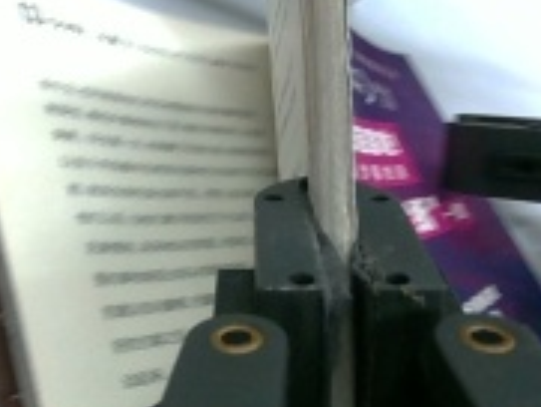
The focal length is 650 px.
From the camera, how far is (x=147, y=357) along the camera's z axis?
0.423 ft

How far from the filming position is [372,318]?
0.252 feet

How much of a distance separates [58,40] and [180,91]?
0.035 metres

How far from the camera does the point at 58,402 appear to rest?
0.371 feet

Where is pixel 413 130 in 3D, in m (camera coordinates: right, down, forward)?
(0.051, -0.026, 0.233)

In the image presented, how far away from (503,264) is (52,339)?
0.151 metres

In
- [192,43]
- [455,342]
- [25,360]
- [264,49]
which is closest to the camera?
[455,342]

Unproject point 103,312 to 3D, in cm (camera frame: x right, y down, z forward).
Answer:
(-3.3, 2.2, 12.9)

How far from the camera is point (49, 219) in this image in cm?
13.3

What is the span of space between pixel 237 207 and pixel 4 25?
0.073 metres

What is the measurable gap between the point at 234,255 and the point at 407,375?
86 mm

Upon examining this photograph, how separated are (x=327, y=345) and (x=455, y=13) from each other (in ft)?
1.102

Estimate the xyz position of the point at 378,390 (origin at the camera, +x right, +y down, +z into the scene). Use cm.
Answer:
(1.3, 2.2, 7.8)

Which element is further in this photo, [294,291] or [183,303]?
[183,303]

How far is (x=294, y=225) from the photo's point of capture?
0.315 feet

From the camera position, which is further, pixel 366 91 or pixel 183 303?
pixel 366 91

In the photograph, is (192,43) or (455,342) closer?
(455,342)

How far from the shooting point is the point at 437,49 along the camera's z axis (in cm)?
32.4

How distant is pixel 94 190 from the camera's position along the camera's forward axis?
144 millimetres

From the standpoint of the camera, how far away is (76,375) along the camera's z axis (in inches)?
4.64

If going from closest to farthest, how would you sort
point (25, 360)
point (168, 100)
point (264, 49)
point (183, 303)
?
point (25, 360) → point (183, 303) → point (168, 100) → point (264, 49)

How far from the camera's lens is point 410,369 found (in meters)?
0.077

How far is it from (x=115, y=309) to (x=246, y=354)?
0.067 meters
